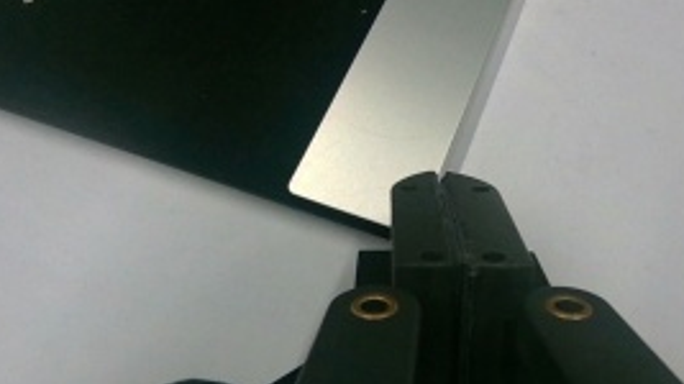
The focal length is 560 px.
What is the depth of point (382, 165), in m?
0.126
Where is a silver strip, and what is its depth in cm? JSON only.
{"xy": [395, 131], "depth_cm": 13.0}
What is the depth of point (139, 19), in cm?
14.1
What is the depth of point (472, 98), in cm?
13.4
